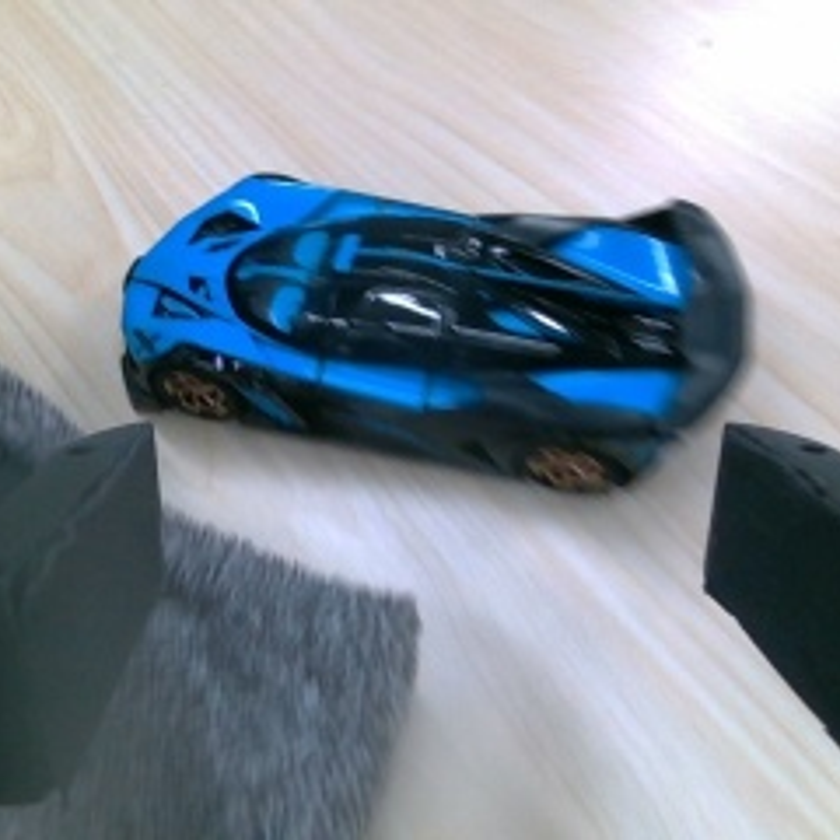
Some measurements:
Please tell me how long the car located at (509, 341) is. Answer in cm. 14.2 centimetres.
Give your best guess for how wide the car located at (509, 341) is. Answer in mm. 62 millimetres.
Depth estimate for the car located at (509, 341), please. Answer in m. 0.168 metres.
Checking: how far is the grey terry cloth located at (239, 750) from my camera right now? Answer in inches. 5.9 inches.
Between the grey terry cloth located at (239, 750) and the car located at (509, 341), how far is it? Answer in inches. 4.0 inches.
